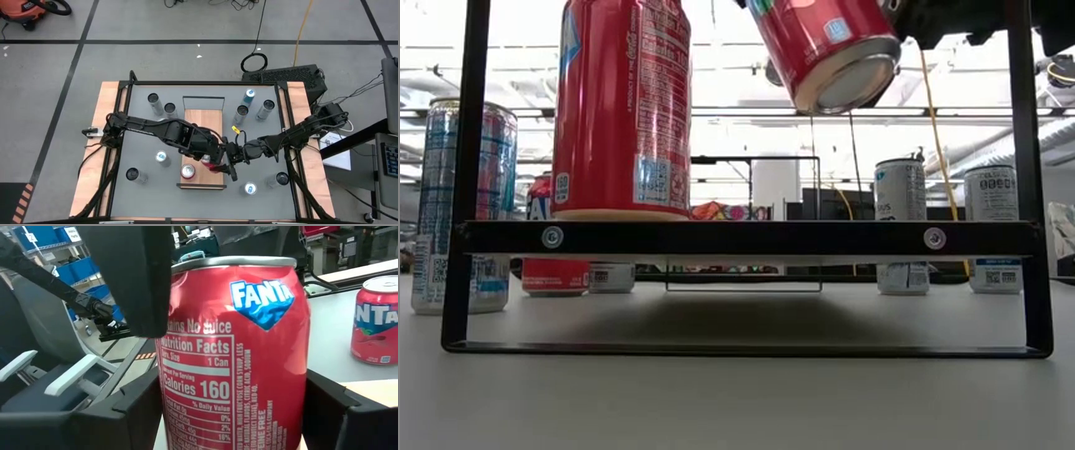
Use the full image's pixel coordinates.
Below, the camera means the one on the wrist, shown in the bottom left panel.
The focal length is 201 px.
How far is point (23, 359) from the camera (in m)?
1.194
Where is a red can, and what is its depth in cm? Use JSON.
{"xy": [233, 344], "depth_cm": 6.1}
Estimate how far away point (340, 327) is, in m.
0.400
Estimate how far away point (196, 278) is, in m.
0.064
